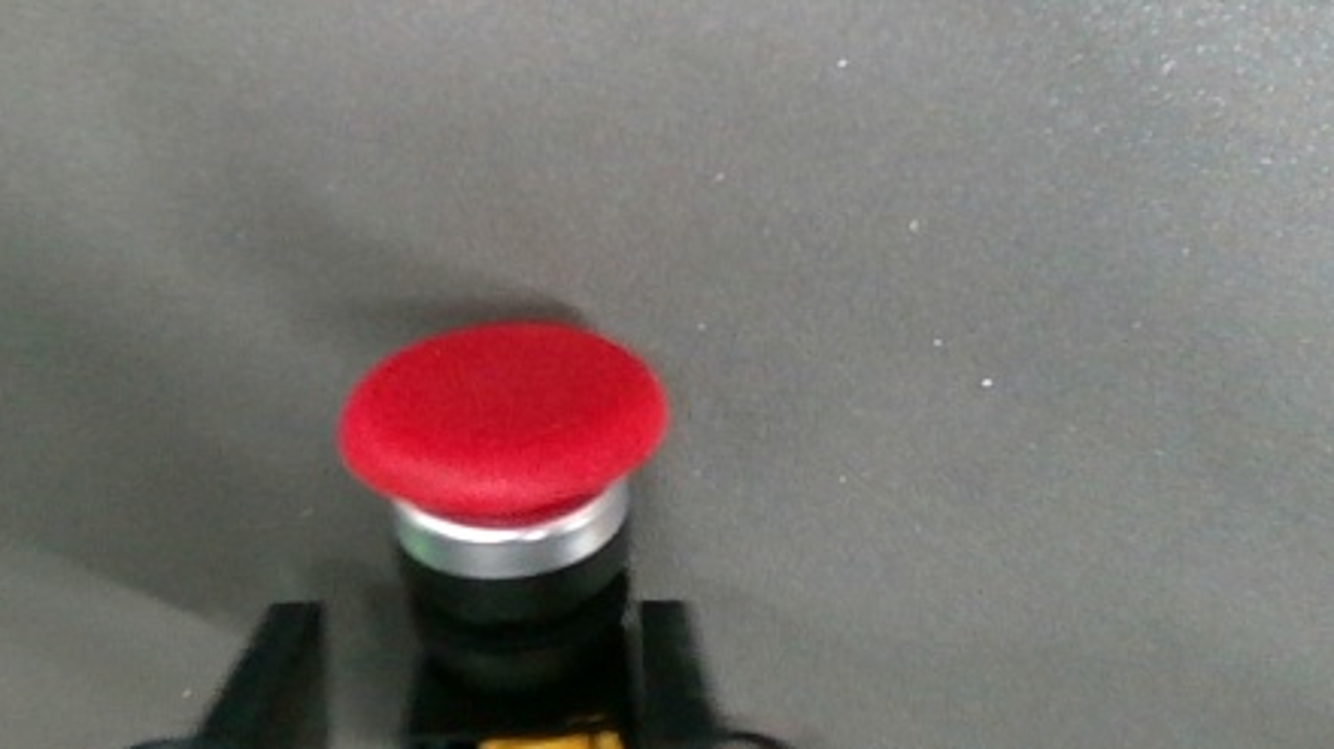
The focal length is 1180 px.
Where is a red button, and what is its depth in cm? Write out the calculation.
Pixel: (495, 426)
Opposite edges: (341, 424), (665, 424)
Span in the image = 665 − 341 = 324 px
Real span ≈ 3.8 cm
Depth = focal length × real span ÷ span in the image = 1180 × 3.8 ÷ 324 = 13.8 cm
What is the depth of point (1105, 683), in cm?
18.0
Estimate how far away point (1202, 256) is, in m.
0.15
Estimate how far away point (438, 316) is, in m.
0.16
